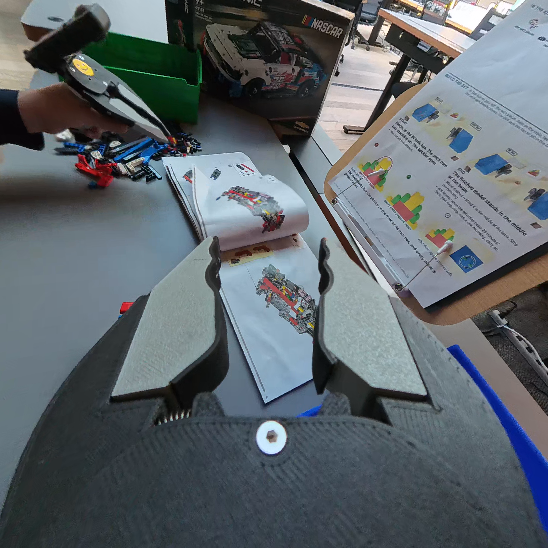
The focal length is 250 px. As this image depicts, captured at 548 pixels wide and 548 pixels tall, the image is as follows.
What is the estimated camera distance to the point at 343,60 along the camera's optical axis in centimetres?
377.5

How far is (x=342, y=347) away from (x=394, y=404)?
1.8 centimetres

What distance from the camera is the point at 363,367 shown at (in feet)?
0.23

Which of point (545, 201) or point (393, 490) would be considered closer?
point (393, 490)

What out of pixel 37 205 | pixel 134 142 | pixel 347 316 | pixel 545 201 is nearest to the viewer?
pixel 347 316

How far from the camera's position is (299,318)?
1.301ft

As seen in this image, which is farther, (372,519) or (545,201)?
(545,201)

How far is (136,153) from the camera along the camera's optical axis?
1.699 feet

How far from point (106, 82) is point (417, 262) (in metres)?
0.56

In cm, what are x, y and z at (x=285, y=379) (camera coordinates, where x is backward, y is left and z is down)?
(-34.2, -1.6, 13.9)

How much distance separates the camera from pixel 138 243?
40.9 cm

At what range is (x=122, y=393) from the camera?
62 millimetres

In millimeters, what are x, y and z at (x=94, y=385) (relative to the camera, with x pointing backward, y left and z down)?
(-63, 44, 27)

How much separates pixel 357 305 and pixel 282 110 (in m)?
0.79

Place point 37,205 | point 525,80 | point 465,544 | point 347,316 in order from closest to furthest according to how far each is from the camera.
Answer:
point 465,544
point 347,316
point 525,80
point 37,205

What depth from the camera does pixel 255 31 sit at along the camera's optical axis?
1.945 feet

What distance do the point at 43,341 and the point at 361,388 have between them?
1.274 ft

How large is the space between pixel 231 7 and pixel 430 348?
2.747 feet

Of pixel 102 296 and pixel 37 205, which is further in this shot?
pixel 37 205

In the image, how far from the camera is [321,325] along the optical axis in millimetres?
81

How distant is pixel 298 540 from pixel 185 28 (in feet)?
3.04

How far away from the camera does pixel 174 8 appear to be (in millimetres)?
598

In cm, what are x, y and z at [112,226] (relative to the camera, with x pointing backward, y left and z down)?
(-41.4, 27.0, -8.0)
